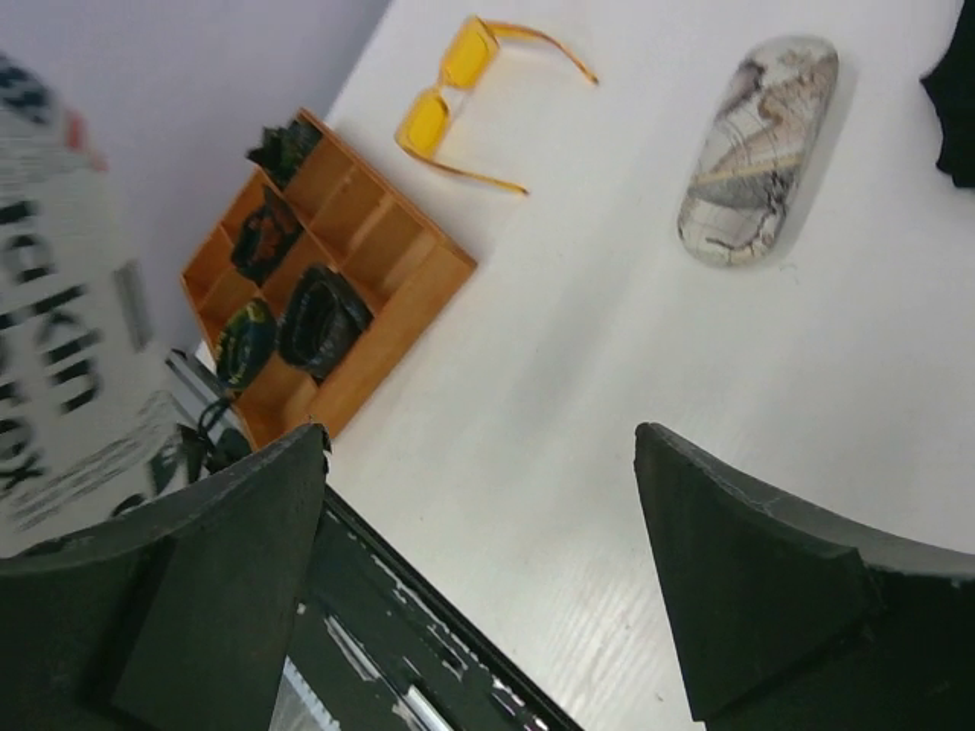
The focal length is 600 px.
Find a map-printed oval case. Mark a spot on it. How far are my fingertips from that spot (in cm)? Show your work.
Where the fingertips would meet: at (480, 434), depth ~ 14.9 cm
Map-printed oval case: at (770, 114), depth ~ 36.7 cm
Ahead = object depth - fingertip depth = 36.7 - 14.9 = 21.8 cm
Right of the fingertips ~ 17.7 cm
Down from the fingertips ~ -17.4 cm
Straight-line distance = sqrt(ahead**2 + right**2 + down**2) = sqrt(21.8**2 + 17.7**2 + (-17.4)**2) = 33.0 cm
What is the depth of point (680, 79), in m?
0.46
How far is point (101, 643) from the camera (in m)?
0.06
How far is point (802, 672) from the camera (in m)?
0.07
